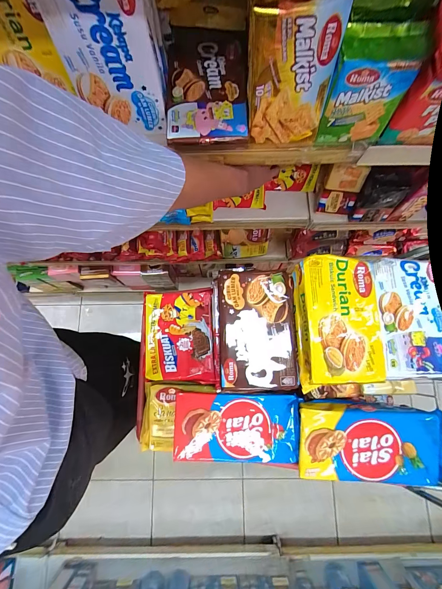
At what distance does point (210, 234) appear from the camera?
2.875 ft

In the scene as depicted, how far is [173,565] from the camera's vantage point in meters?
1.089

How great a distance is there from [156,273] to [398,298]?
2.728ft

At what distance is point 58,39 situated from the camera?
0.334 meters

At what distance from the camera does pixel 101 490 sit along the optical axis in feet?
4.013

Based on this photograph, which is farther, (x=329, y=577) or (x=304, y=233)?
(x=329, y=577)

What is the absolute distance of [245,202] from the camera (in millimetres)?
682

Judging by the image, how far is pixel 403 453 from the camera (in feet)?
1.460

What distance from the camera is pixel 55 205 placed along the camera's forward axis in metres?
0.178

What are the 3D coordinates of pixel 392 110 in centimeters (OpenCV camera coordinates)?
(24.0, -25.6, 37.6)

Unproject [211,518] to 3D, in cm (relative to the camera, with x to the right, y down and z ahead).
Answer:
(-4.1, 101.0, 121.3)

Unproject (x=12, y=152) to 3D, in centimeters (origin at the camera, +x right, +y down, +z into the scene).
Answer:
(-10.9, -7.4, 14.0)

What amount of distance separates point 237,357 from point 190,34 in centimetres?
52.8

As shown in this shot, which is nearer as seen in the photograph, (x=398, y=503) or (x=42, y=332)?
(x=42, y=332)

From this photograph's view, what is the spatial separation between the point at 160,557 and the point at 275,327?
49.29 inches

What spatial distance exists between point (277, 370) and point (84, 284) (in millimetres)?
1095

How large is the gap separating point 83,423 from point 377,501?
1480 millimetres

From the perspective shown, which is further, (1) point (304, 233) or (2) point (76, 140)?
(1) point (304, 233)

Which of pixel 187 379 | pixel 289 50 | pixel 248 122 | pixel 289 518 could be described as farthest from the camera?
pixel 289 518

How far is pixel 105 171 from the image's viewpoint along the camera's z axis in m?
0.207

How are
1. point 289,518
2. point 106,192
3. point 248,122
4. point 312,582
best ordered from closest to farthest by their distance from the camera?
1. point 106,192
2. point 248,122
3. point 312,582
4. point 289,518

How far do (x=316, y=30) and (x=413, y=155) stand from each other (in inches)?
10.67

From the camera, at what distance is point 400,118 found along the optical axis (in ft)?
1.261
